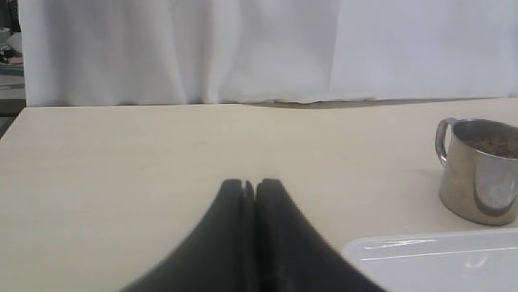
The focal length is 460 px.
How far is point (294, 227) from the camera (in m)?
0.091
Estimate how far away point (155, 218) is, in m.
0.456
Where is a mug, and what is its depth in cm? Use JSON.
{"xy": [489, 160], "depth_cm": 43.5}
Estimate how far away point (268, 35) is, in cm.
65.0
